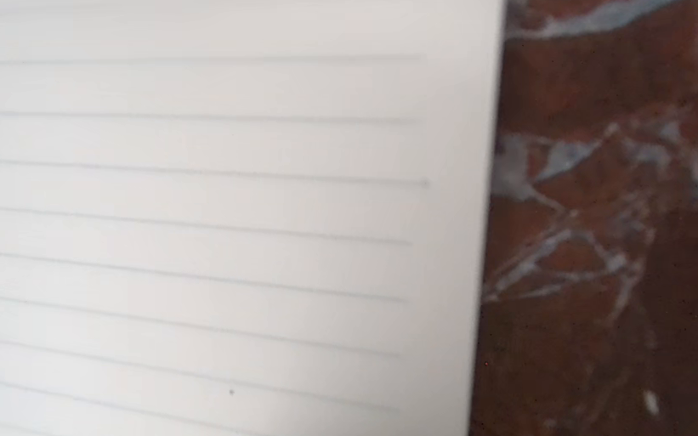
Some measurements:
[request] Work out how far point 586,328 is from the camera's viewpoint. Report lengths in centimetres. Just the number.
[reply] 8.5
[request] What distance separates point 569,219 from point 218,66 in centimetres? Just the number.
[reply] 5.7
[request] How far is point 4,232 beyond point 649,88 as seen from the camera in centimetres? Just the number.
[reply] 2.1
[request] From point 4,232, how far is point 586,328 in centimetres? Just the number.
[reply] 10.0
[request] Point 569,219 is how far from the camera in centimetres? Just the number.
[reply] 8.5
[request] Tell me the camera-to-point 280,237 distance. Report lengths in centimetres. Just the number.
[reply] 9.2
